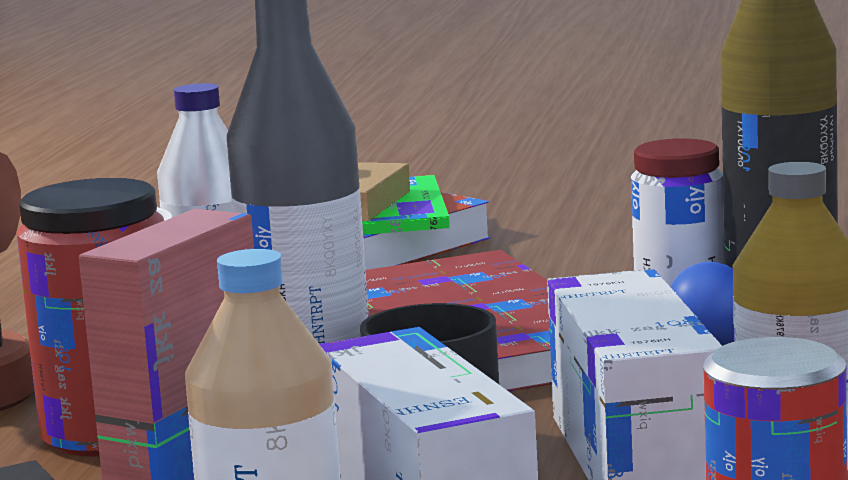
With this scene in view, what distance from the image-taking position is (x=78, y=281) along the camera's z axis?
1211 millimetres

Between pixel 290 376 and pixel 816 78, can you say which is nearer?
pixel 290 376

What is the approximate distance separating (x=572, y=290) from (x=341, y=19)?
1.66 meters

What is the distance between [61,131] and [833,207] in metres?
1.05

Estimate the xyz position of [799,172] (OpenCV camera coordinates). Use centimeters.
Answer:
(19.7, -3.5, 109.2)

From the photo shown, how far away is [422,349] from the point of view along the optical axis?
110.0 cm

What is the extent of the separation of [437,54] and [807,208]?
4.746ft

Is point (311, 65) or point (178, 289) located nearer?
point (178, 289)

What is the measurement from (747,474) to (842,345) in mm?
162

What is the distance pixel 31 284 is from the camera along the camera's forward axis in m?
1.23

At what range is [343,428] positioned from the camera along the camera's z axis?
1092mm

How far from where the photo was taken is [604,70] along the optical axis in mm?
2349

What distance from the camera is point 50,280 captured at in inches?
47.85

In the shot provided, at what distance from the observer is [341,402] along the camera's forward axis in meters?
1.09

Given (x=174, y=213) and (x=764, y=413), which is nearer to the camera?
(x=764, y=413)

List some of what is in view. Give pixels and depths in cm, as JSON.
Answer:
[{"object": "jar", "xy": [677, 206], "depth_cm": 140.1}, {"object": "bottle", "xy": [260, 383], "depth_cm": 95.8}]

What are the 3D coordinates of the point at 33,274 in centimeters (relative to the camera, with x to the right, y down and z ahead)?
(-23.0, 2.0, 122.3)

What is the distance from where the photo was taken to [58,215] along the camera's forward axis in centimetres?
120.6
